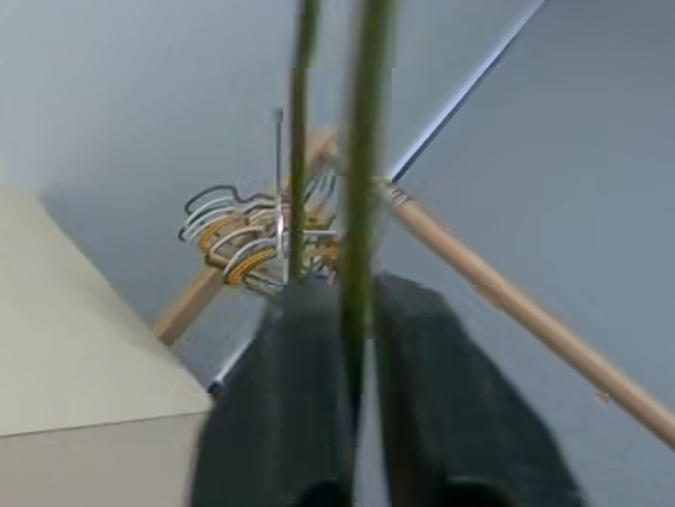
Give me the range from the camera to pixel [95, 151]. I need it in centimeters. 85.0 centimetres
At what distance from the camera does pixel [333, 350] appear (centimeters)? 7.5 centimetres
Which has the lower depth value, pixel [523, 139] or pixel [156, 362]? pixel [156, 362]
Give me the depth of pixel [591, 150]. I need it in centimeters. 128.9 centimetres
